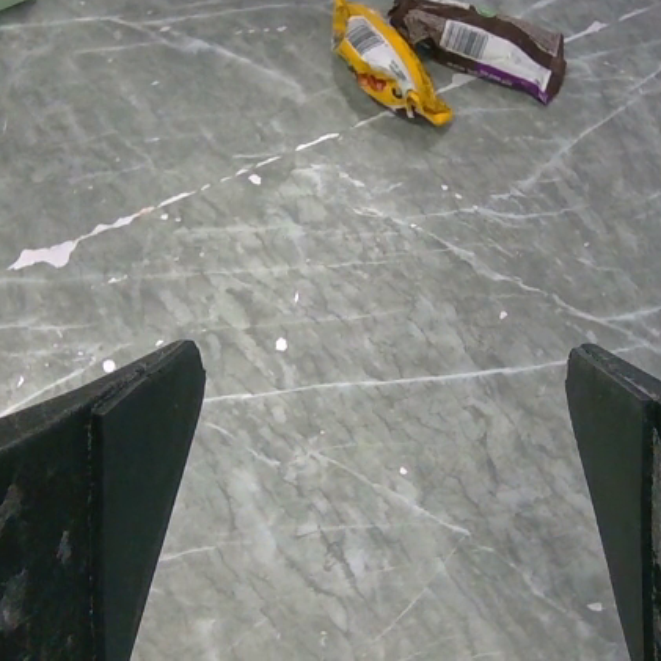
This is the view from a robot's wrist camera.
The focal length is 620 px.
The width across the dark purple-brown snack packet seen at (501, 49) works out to 4.3 cm.
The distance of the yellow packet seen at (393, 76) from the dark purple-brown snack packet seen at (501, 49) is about 8.4 cm.
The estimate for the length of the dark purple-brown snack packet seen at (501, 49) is 13.0 cm.
